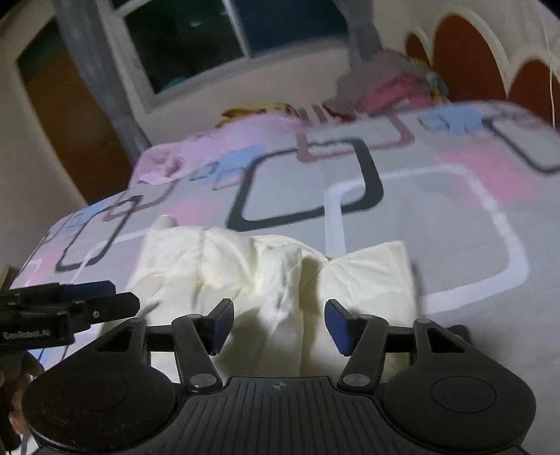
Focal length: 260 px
How far is the spot at pixel x=91, y=111 from me, looking through this camera? In feet, please. 5 feet
Estimate, in the real 3D scene, the distance from the spot at pixel x=71, y=157 to the spot at pixel x=91, y=111. In feet, please. 2 feet
Depth to the spot at pixel x=232, y=93, please. In feet, please. 6 feet
